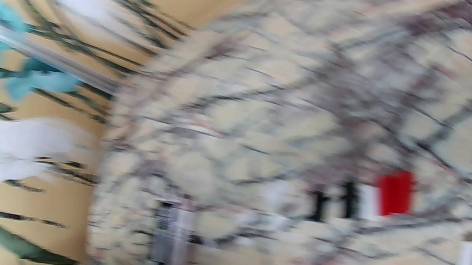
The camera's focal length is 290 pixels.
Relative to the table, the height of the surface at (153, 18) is 77 mm.
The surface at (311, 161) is 0 mm above the table.
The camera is 273 mm above the table.
